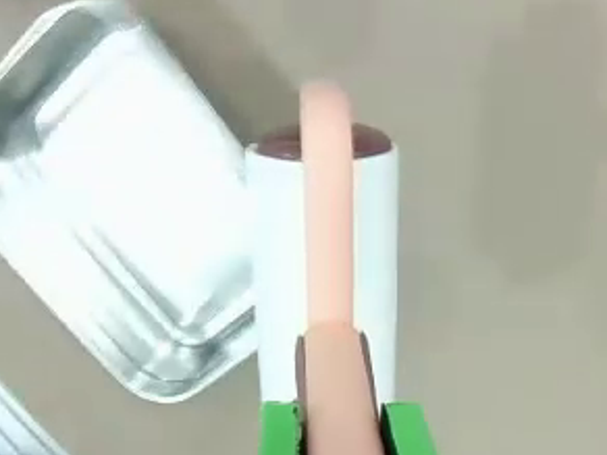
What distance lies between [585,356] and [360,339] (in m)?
0.25

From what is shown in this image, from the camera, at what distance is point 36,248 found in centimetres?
38.3

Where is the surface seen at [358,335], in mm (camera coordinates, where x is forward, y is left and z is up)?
(177, -13, -26)

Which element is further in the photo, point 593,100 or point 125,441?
point 125,441

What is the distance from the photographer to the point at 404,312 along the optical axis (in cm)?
39.5

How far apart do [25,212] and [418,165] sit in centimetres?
21.1

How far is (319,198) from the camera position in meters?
0.18

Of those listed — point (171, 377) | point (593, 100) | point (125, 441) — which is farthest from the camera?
point (125, 441)

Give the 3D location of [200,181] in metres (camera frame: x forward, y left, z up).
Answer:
(0.398, 0.055, 0.024)

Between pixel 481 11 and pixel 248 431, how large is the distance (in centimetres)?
26.8

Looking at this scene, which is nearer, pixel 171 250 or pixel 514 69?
pixel 514 69

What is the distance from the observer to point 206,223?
403mm

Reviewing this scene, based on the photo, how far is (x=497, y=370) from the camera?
39.4 centimetres

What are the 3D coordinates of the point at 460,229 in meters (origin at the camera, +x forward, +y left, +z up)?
(0.378, -0.080, -0.001)

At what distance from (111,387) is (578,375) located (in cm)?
27.4

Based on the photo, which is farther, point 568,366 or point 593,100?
point 568,366

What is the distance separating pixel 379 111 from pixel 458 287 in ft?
0.33

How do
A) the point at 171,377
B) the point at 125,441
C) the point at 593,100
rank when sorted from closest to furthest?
the point at 593,100
the point at 171,377
the point at 125,441

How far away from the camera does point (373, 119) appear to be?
0.37 m

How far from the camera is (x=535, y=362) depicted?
389 millimetres

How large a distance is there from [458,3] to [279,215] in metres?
0.20

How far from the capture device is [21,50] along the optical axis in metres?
0.34

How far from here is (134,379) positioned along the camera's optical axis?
0.37m
